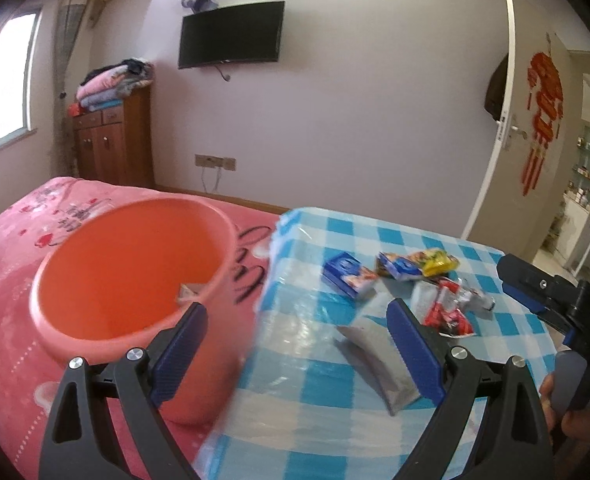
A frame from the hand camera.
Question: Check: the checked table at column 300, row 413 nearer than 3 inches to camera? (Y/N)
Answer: N.

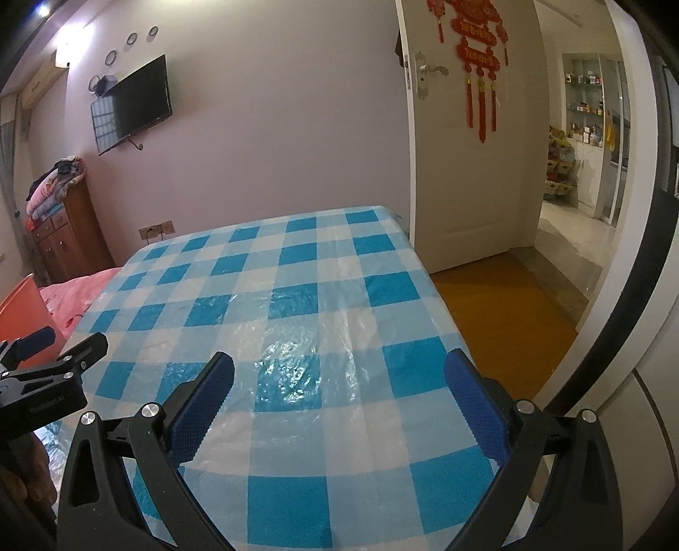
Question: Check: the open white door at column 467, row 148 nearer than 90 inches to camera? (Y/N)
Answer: Y.

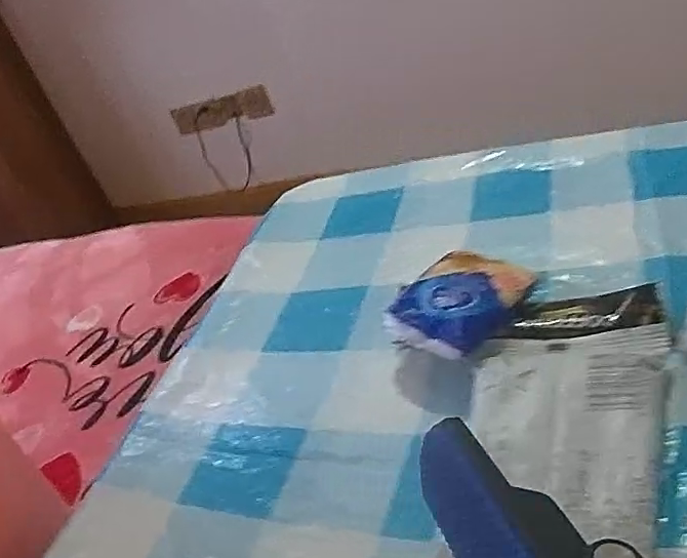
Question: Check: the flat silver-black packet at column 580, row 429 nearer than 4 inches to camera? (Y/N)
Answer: N.

